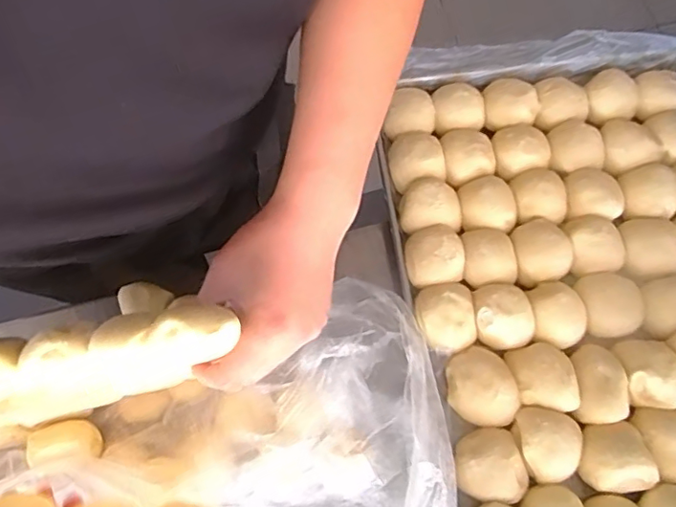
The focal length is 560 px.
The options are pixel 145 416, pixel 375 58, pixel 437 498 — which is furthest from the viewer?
pixel 145 416

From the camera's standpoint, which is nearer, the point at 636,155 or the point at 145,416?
the point at 145,416

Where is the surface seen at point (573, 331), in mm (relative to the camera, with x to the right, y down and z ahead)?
(234, 78, 564)

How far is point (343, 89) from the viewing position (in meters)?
0.385

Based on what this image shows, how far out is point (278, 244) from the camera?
0.389m

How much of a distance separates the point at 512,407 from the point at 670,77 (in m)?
0.443

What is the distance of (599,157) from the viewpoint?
0.645 metres

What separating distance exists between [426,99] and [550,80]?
15.3 centimetres

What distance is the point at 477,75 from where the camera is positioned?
67.6cm

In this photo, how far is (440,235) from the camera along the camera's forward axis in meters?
0.590

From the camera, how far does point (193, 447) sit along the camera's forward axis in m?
0.505

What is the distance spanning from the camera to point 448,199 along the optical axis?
60.6 centimetres

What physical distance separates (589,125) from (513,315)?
252mm

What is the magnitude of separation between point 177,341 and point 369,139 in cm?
19.6

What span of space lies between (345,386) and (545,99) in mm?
421

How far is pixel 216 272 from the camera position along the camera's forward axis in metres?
0.407

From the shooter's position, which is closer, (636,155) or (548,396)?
(548,396)

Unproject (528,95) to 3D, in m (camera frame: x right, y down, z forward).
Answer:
(0.221, -0.185, 0.660)

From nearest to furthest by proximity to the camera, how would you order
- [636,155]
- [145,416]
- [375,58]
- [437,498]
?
[375,58] → [437,498] → [145,416] → [636,155]

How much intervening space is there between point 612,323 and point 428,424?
21.9 cm

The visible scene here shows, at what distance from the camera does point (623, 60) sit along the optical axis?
2.227 ft

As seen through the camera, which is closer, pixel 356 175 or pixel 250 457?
pixel 356 175

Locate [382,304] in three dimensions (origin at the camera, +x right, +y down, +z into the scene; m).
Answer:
(0.042, 0.049, 0.536)
